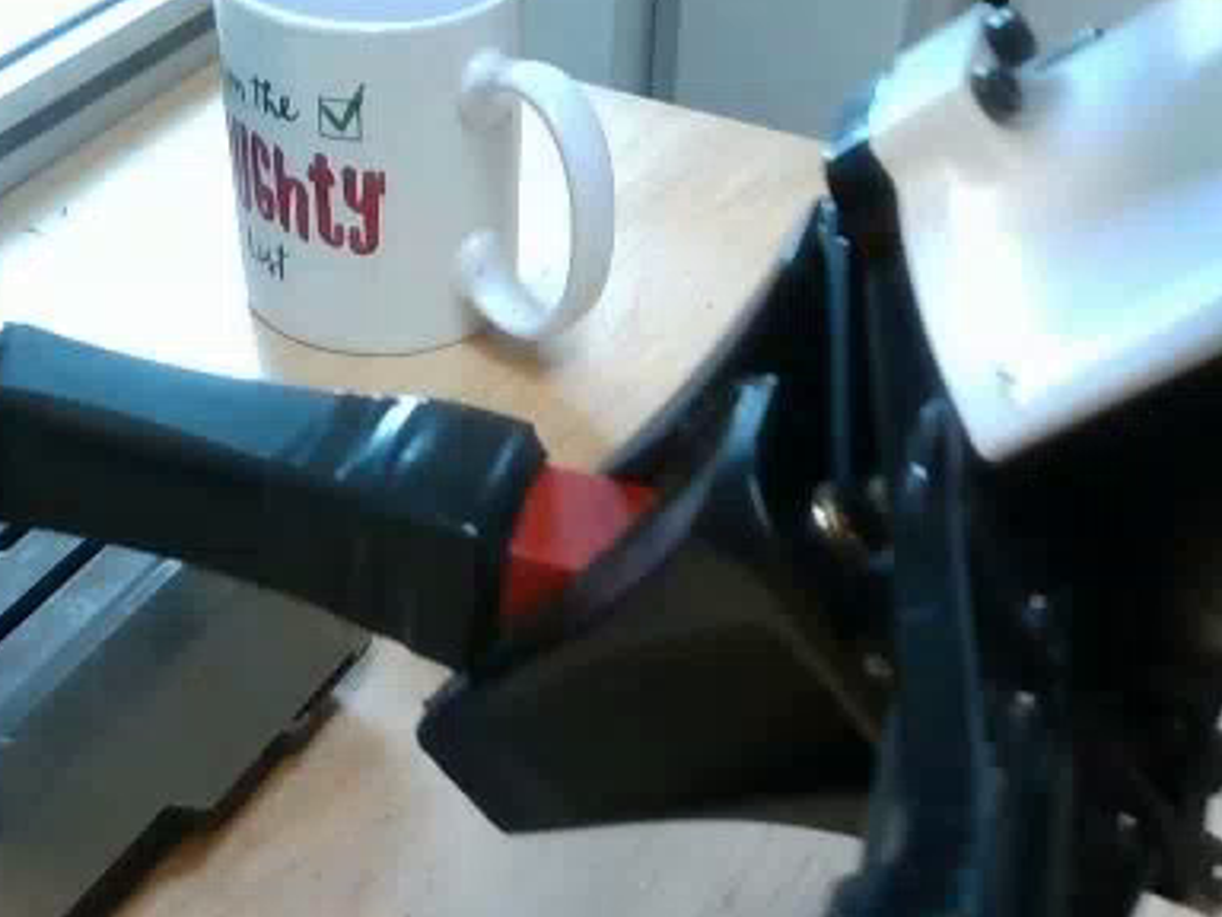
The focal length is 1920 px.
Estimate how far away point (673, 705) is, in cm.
22.3
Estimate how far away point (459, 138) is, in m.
0.505
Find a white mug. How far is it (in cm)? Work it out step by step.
Position in the image: (402, 148)
Edges: (234, 143), (589, 108)
Span in the image = √((589 - 234)² + (143 - 108)²) = 357 px
Real span ≈ 9.8 cm
Distance from the camera = focal length × real span / span in the image = 1920 × 9.8 / 357 = 52.7 cm
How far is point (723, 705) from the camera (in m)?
0.220
